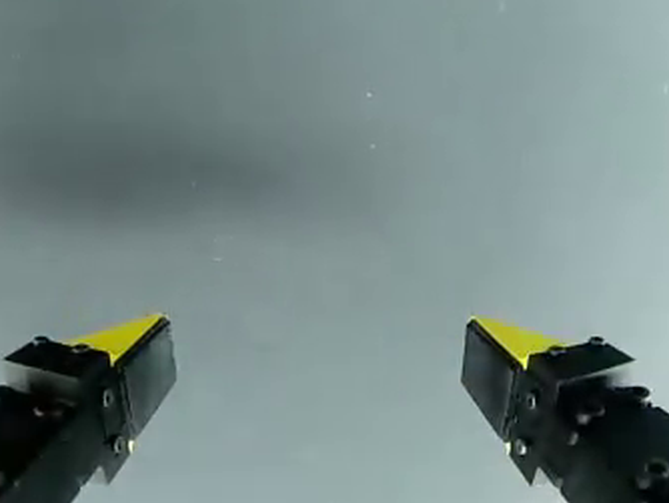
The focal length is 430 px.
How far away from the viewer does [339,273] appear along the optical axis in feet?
0.723

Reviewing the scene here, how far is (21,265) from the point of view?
182mm

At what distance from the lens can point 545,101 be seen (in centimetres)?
21.9

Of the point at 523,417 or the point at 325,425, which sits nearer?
the point at 523,417

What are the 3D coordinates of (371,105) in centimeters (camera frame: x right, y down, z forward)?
(1.9, -7.1, 19.8)

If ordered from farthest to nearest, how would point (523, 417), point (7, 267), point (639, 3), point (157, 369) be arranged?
point (639, 3)
point (7, 267)
point (157, 369)
point (523, 417)

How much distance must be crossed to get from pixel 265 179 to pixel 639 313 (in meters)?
0.331

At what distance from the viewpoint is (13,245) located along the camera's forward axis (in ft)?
0.583

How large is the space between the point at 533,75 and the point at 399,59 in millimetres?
87

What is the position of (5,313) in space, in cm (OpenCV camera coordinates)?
(-18.5, 4.5, 18.7)

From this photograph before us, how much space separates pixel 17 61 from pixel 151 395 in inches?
6.98

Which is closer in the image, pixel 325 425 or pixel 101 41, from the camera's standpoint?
pixel 101 41

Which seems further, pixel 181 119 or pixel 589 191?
pixel 589 191

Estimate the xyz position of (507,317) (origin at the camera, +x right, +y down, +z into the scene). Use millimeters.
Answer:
(111, 46, 257)

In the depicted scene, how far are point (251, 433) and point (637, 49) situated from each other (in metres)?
0.372

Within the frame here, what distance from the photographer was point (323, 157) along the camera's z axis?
0.200m

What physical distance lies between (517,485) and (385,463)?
0.541 ft

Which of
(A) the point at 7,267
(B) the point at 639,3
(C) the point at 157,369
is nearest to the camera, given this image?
(C) the point at 157,369

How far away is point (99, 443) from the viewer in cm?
7.1

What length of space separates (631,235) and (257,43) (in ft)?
0.968

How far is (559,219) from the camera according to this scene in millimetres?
245

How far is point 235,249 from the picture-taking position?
20.5cm

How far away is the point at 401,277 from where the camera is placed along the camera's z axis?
0.229 m
